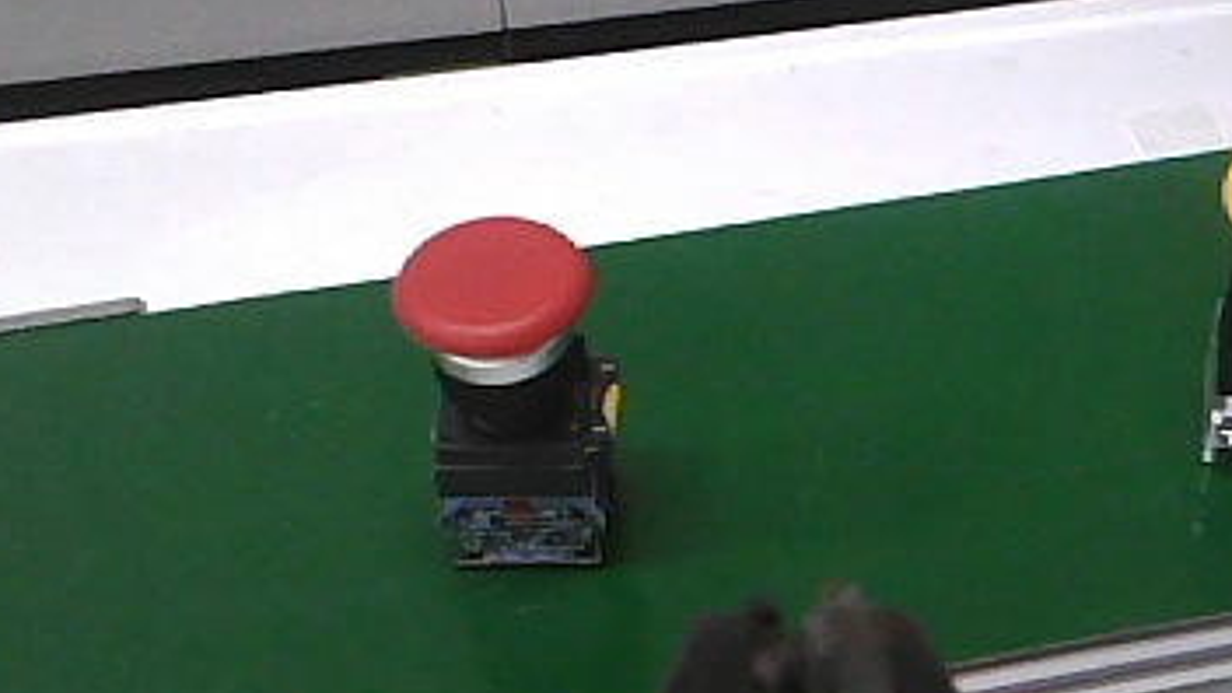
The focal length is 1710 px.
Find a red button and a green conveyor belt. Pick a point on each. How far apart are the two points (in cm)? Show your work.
Red button: pixel (495, 285), depth ≈ 32.6 cm
Green conveyor belt: pixel (113, 568), depth ≈ 37.5 cm
Offset in the image plane ≈ 10.9 cm
Depth offset = 37.5 − 32.6 = 4.9 cm
Straight-line distance = √(offset in the image plane² + depth offset²) = √(10.9² + 4.9²) = 12.0 cm
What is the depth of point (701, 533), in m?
0.379
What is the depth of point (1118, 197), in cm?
45.7
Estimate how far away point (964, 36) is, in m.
0.628
